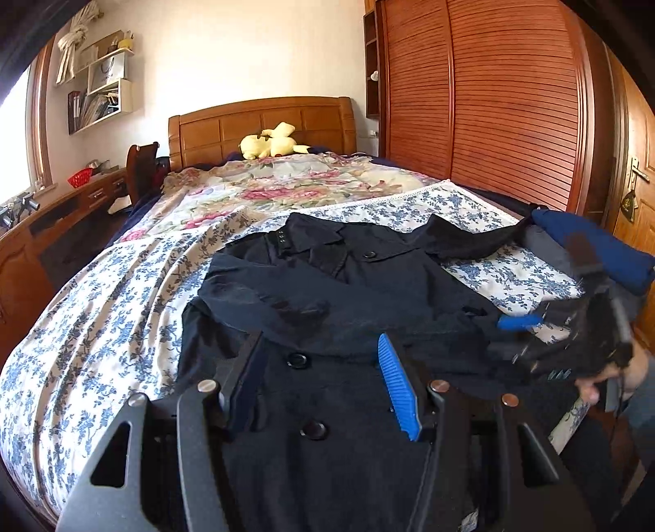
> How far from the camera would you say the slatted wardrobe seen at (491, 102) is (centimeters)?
68.8 centimeters.
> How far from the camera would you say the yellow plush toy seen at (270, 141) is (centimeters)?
155.0 centimeters.
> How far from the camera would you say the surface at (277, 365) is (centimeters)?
27.5 centimeters.
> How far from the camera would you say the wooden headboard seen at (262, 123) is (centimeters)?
160.6 centimeters.
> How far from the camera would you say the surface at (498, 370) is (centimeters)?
22.3 centimeters.
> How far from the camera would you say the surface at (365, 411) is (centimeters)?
20.9 centimeters.
